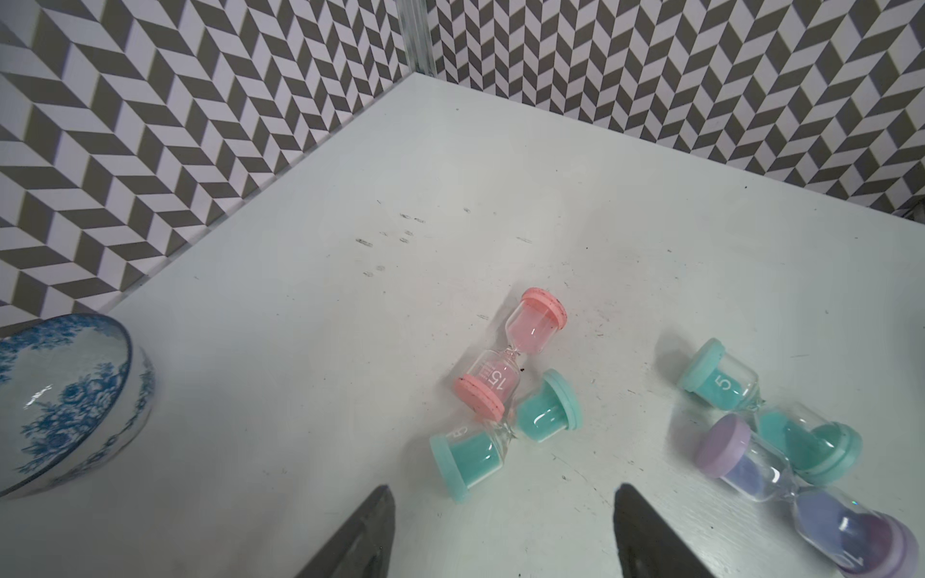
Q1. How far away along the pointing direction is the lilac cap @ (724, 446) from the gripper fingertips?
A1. 0.086 metres.

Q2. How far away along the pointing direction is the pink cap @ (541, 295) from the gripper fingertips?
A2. 0.179 metres.

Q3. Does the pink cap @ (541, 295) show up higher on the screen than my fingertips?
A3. Yes.

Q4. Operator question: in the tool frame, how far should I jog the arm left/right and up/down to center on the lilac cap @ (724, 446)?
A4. Right: 0.156 metres, down: 0.084 metres.

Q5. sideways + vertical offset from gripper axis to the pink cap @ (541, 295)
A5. Right: 0.048 metres, down: 0.027 metres.

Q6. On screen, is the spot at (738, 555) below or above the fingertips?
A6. Below.

